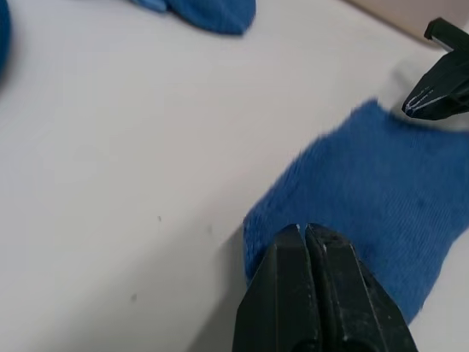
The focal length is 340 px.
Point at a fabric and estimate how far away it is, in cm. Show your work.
Position in the image: (399, 185)
Endpoints: (294, 161), (441, 264)
Apparent size = sqrt((441 - 294)**2 + (264 - 161)**2) = 179 px
True size ~ 7.0 cm
Depth = focal length * true size / apparent size = 340 * 7.0 / 179 = 13.3 cm
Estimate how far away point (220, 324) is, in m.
0.10
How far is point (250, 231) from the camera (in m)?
0.12
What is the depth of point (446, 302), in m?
0.12
